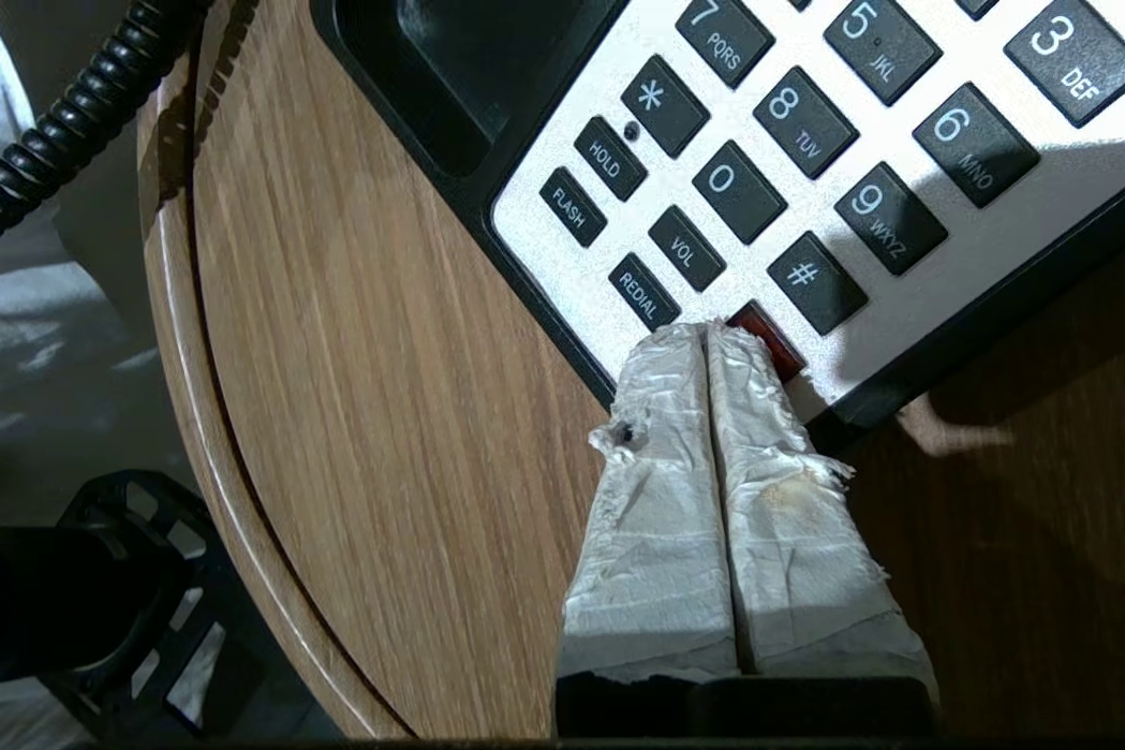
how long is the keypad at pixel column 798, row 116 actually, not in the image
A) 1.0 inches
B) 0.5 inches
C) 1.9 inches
B) 0.5 inches
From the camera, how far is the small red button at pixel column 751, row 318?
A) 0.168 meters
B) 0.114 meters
B) 0.114 meters
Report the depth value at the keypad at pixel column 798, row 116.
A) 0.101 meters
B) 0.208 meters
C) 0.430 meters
A) 0.101 meters
